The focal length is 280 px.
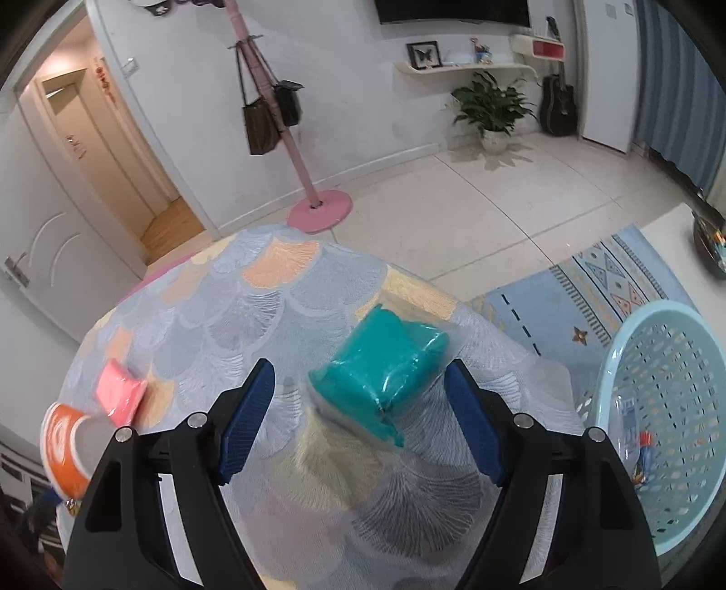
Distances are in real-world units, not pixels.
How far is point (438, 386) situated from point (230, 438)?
3.39 inches

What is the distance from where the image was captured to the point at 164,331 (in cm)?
17.8

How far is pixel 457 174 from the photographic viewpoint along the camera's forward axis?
1380 millimetres

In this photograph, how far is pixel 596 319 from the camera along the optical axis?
15.74 inches

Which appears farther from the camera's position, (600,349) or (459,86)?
(459,86)

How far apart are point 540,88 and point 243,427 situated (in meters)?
2.337

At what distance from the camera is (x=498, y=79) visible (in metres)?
1.201

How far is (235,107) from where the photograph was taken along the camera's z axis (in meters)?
1.033

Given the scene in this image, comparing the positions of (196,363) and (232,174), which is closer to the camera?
(196,363)

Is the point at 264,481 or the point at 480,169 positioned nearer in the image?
the point at 264,481

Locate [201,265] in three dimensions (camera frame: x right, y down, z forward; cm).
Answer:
(-13.6, -2.5, 20.7)

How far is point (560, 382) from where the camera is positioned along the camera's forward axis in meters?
0.107

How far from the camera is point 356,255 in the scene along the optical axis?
0.554 feet

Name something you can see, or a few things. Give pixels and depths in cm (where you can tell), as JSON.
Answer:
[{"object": "teal wrapped packet", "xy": [381, 376], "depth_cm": 10.4}, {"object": "light blue plastic basket", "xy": [671, 408]}, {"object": "cup", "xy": [59, 440]}, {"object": "patterned rug", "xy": [590, 290], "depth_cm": 43.9}, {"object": "pink coat stand", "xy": [290, 136], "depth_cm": 106.7}]

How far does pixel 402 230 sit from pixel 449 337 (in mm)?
1141

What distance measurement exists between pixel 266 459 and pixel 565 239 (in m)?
1.322

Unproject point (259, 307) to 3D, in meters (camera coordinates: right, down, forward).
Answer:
(-0.063, 0.008, 0.164)

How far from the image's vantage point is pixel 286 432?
0.119 metres
